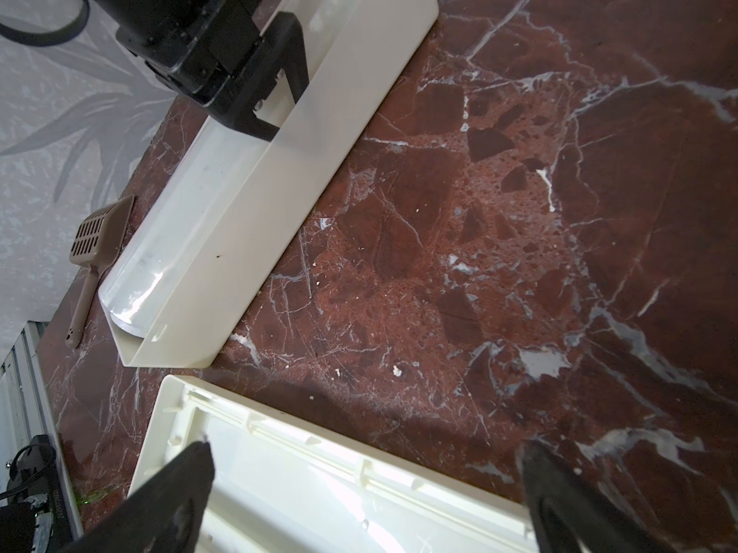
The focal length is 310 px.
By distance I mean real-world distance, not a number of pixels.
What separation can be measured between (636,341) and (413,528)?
13.9 centimetres

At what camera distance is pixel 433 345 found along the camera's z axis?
0.185 m

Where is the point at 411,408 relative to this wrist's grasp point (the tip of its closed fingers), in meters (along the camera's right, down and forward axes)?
(0.026, 0.020, 0.086)

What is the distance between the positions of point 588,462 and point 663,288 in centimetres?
8.1

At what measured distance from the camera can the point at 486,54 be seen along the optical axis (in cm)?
22.3

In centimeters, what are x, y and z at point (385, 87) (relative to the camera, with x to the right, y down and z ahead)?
(1.2, -13.8, 24.3)

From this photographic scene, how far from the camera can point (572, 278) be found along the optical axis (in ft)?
0.533

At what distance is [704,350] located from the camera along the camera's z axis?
0.440ft

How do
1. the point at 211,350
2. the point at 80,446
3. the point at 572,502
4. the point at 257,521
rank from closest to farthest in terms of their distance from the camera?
the point at 572,502
the point at 257,521
the point at 211,350
the point at 80,446

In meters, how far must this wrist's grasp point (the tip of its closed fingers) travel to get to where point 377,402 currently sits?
0.098

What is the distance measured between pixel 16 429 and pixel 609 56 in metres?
0.699

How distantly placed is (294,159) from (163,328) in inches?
5.68

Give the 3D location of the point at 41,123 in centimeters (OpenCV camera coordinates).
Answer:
(-43.7, -19.0, 40.5)

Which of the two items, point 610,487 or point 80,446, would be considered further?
point 80,446

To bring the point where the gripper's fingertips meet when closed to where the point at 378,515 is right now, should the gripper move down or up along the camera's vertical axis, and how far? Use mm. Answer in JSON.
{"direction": "down", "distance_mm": 72}

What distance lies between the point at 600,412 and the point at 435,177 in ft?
0.502

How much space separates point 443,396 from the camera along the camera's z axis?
175 mm

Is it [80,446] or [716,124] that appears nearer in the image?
[716,124]

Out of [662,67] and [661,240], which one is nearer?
[661,240]

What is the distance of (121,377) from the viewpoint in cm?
32.0

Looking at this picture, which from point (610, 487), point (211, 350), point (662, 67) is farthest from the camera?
point (211, 350)

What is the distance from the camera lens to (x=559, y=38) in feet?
0.662

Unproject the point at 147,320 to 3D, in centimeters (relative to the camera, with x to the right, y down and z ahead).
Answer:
(-18.4, 3.4, 25.2)

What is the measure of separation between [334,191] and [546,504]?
0.733 feet

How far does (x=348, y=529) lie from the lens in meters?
0.176

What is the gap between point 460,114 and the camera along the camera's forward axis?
8.65 inches

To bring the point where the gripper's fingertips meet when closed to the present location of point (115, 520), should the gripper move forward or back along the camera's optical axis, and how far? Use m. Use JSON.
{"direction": "back", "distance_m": 0.032}
